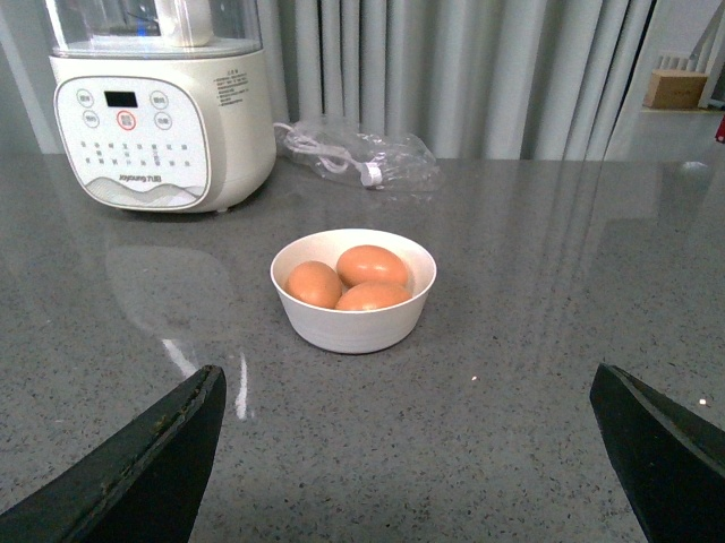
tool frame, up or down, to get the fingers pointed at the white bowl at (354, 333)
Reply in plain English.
You'd move down.
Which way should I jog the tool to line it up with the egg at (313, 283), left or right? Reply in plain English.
Left.
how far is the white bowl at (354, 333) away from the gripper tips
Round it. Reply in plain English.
19 cm.
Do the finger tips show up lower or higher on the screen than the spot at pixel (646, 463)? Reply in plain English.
In the picture, the finger tips appear higher than the spot at pixel (646, 463).
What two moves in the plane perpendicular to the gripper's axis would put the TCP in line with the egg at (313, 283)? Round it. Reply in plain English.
Move the gripper 4 cm to the left and 9 cm down.
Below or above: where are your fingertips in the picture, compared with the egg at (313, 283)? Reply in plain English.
The fingertips appear below the egg at (313, 283) in the picture.
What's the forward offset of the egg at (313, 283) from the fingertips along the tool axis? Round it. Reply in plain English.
20 cm along the approach axis.
